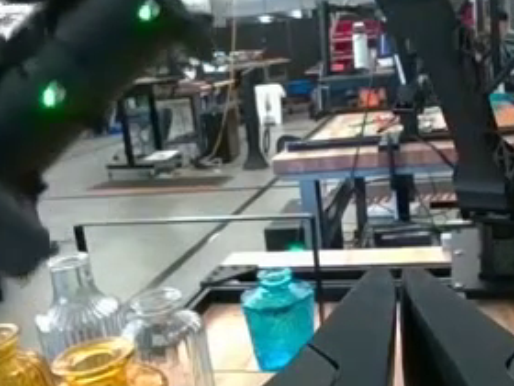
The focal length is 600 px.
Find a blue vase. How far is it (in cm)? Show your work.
Position in the image: (276, 302)
Opposite edges: (246, 319), (312, 319)
Span in pixels = 312 − 246 = 66 px
True span ≈ 6.2 cm
Distance = focal length × true span ÷ span in pixels = 600 × 6.2 ÷ 66 = 56.4 cm
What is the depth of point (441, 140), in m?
1.773
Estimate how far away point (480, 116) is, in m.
0.582
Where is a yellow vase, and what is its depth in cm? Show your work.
Position in the image: (112, 385)
Opposite edges: (59, 375), (164, 375)
Span in pixels = 164 − 59 = 105 px
True span ≈ 5.9 cm
Distance = focal length × true span ÷ span in pixels = 600 × 5.9 ÷ 105 = 33.7 cm
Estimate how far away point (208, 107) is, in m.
5.538
